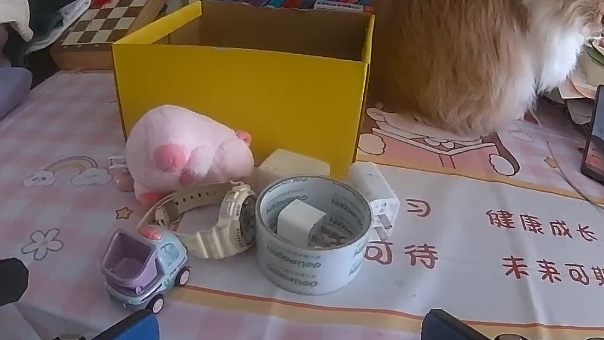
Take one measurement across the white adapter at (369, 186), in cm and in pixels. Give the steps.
Physical size ≈ 6.0 cm
Edge pixels: (356, 162), (392, 226)
Size in pixels = sqrt((392 - 356)^2 + (226 - 162)^2) = 73 px
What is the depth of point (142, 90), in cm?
35.8
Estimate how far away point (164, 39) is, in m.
0.427
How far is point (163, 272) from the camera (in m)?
0.258
